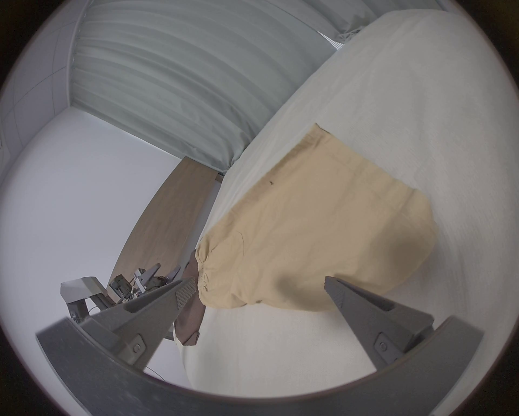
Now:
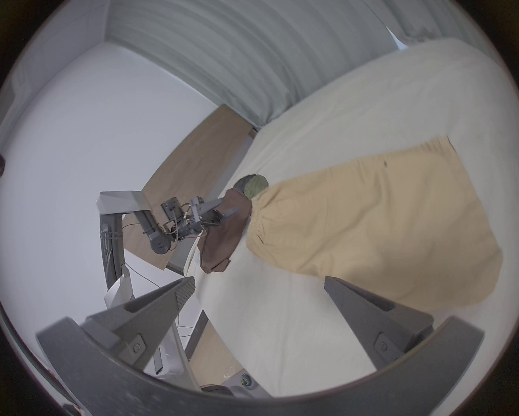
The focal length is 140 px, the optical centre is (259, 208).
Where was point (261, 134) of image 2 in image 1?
[225, 178]
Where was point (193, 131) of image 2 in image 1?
[159, 191]
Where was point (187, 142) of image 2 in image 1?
[154, 204]
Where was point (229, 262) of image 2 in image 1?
[198, 336]
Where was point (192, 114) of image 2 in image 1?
[157, 173]
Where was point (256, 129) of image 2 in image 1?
[222, 174]
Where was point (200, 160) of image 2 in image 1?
[169, 219]
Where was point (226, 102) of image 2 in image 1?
[188, 154]
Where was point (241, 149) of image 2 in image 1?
[211, 197]
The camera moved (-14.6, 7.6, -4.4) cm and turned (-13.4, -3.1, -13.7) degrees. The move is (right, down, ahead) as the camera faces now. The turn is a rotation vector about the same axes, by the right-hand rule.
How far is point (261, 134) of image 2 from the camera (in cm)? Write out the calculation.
Match in image 1: (225, 178)
Lens distortion: too large to triangulate
Depth by eye ~ 117.6 cm
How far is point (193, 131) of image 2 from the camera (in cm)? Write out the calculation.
Match in image 1: (159, 191)
Lens distortion: too large to triangulate
Depth by eye ~ 100.3 cm
